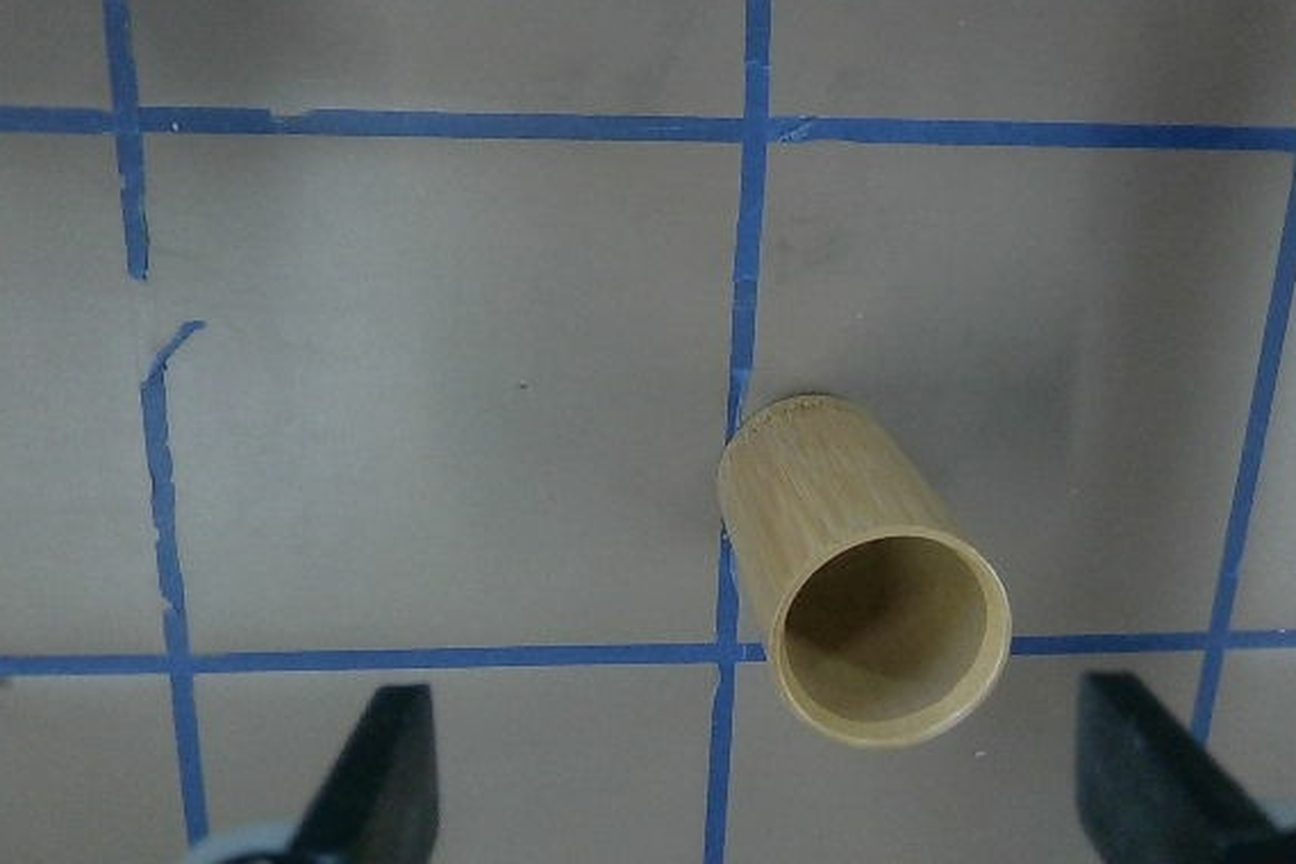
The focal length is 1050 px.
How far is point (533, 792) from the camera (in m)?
0.501
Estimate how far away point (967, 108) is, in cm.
43.1
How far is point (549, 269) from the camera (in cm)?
43.4
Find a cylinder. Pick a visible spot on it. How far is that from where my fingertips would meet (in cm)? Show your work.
Where the fingertips would meet: at (750, 706), depth: about 16.0 cm
Cylinder: at (881, 612), depth: about 41.4 cm
Ahead = object depth - fingertip depth = 41.4 - 16.0 = 25.4 cm
Right of the fingertips: about 6.9 cm
Down from the fingertips: about 5.9 cm
Distance = sqrt(ahead^2 + right^2 + down^2) = sqrt(25.4^2 + 6.9^2 + 5.9^2) = 27.0 cm
